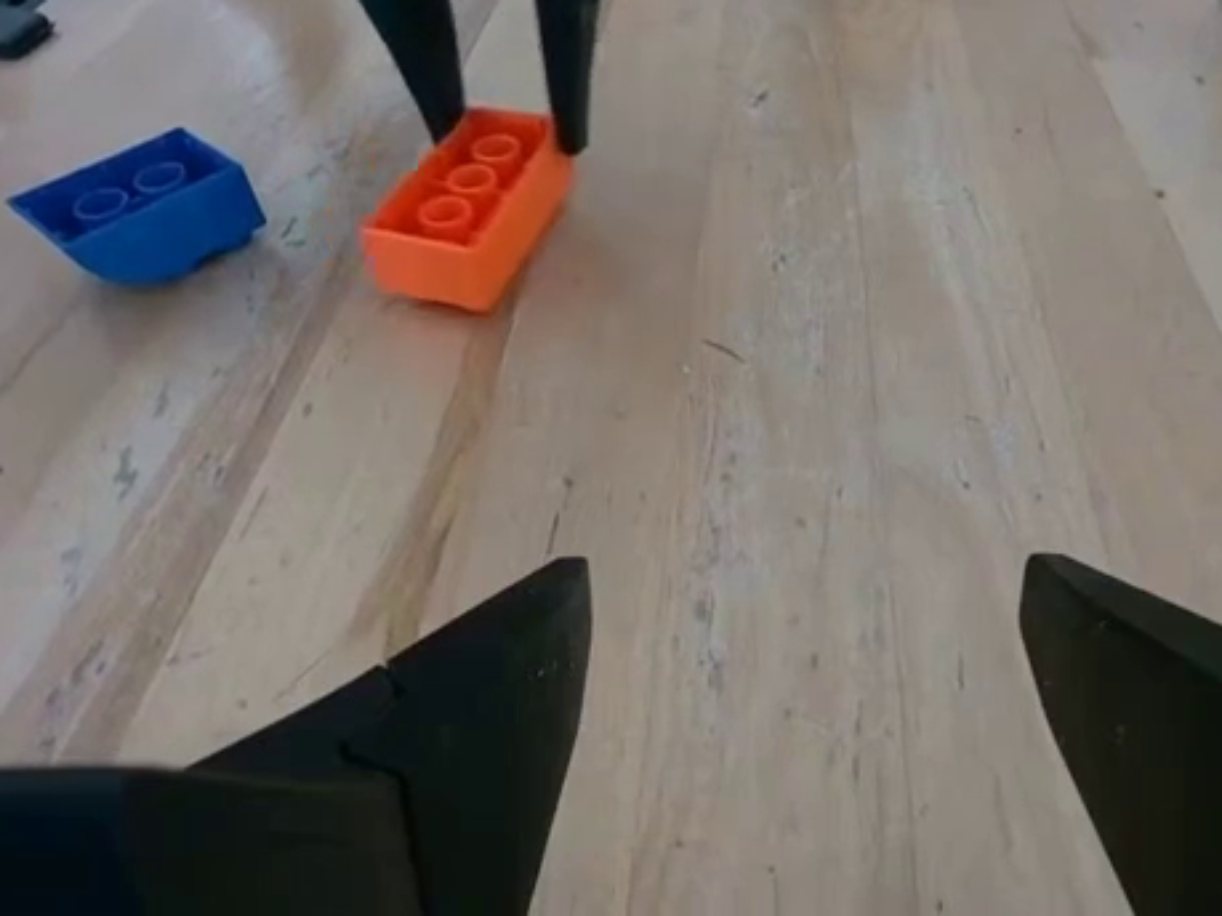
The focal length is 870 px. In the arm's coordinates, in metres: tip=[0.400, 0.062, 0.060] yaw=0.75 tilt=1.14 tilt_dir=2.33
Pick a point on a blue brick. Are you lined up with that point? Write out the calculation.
Blue brick: at (134, 203)
Going straight down, the gripper lands at: (786, 784)
Gap right in the picture ~ -0.163 m
Gap up in the picture ~ 0.136 m
Picture right, in the arm's axes = (cos(yaw), sin(yaw)) = (cos(0.75), sin(0.75)) = (0.732, 0.682)
Picture up, in the arm's axes = (-sin(yaw), cos(yaw)) = (-0.682, 0.732)
Move = gap right * picture right + gap up * picture up = -0.163 * (0.732, 0.682) + 0.136 * (-0.682, 0.732) = (-0.212, -0.012) m
Target = tip + move = (0.400, 0.062) + (-0.212, -0.012) = (0.188, 0.050) m
Distance to move = sqrt((-0.212)**2 + (-0.012)**2) = 0.212 m
Lined up (within 0.02 m)? 0.212 >= 0.02, so no
